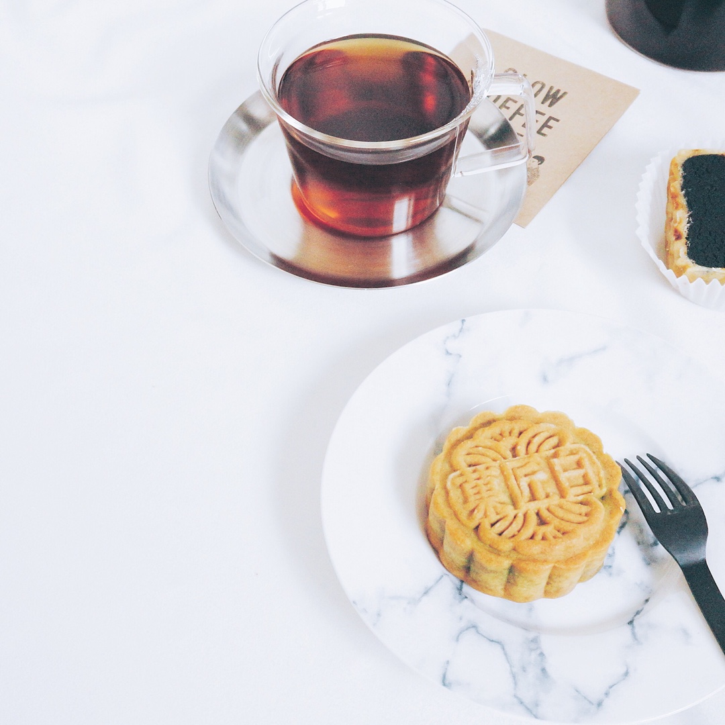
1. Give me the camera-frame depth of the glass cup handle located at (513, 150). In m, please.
0.449
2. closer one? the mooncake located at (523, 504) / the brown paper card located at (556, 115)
mooncake
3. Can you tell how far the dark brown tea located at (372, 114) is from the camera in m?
0.432
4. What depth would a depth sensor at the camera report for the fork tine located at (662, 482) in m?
0.384
